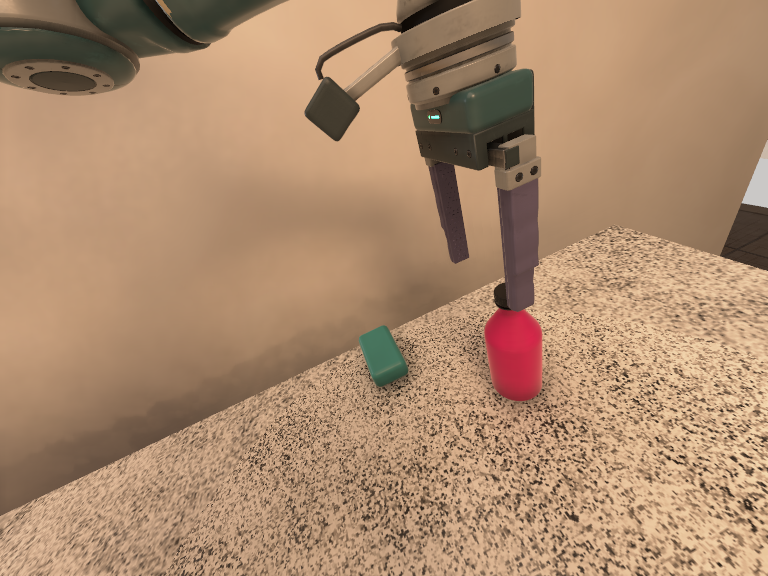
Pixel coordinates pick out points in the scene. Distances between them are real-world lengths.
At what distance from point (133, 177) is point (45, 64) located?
0.894 feet

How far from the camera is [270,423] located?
0.401 m

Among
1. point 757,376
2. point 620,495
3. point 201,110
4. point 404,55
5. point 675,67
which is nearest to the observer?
point 404,55

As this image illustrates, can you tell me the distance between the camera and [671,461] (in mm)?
243

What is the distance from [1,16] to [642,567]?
0.487 meters

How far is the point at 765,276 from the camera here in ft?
1.142

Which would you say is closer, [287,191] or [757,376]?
[757,376]

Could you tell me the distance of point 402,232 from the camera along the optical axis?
0.536 m

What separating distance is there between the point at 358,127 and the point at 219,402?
1.924 feet

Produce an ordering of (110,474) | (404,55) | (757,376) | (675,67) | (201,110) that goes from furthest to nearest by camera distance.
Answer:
(675,67)
(110,474)
(201,110)
(757,376)
(404,55)

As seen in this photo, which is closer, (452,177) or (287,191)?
(452,177)

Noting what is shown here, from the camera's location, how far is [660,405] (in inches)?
10.91

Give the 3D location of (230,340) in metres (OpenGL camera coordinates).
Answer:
(-0.284, -0.097, -0.536)

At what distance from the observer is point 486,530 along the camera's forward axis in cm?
24.5

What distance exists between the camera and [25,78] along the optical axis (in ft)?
0.531

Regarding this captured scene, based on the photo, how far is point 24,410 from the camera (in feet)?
1.586

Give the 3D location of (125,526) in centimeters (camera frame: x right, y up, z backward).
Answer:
(-31.0, -28.6, -34.7)

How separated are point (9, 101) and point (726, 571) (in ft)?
2.491

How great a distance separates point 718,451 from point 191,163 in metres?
0.636

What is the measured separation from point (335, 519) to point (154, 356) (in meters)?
0.431

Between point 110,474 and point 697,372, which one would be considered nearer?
point 697,372

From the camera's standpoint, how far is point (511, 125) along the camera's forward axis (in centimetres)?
15.8

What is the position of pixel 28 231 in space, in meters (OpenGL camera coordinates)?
(-0.460, 0.073, -0.374)
